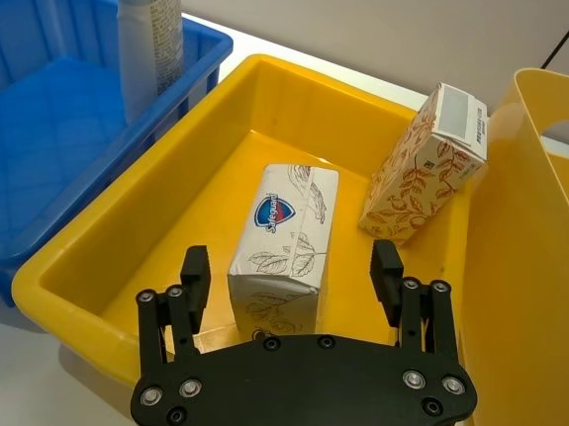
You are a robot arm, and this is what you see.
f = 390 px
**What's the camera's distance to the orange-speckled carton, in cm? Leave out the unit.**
22.9

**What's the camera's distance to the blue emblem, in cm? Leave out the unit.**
15.4

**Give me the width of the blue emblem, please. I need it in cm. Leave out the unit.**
1.5

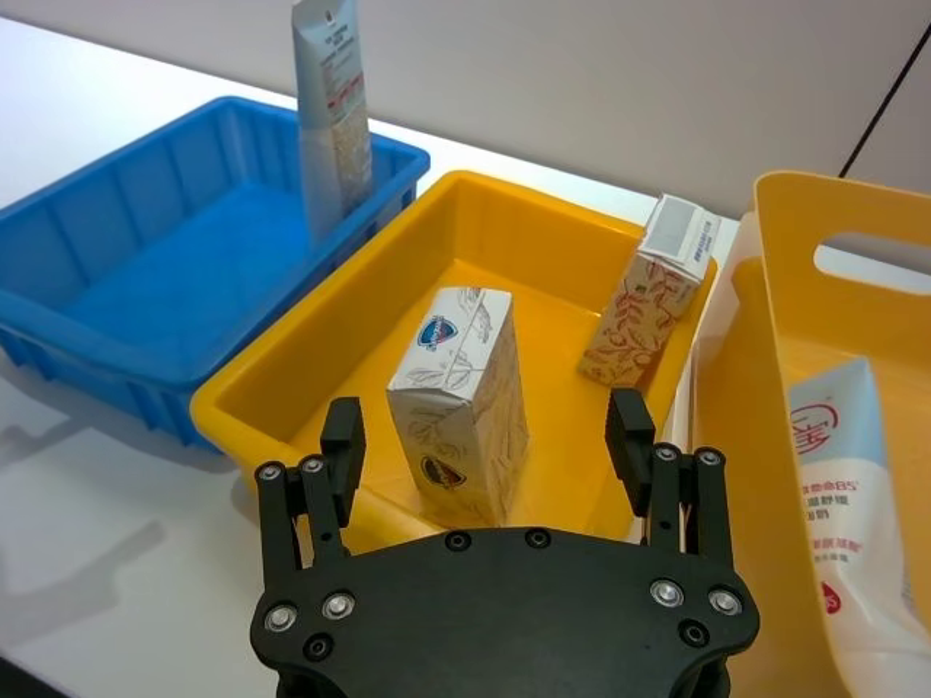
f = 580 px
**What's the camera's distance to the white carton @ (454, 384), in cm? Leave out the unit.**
20.5

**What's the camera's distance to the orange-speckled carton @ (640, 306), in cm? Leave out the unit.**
29.6

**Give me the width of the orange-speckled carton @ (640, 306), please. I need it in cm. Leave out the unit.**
3.4

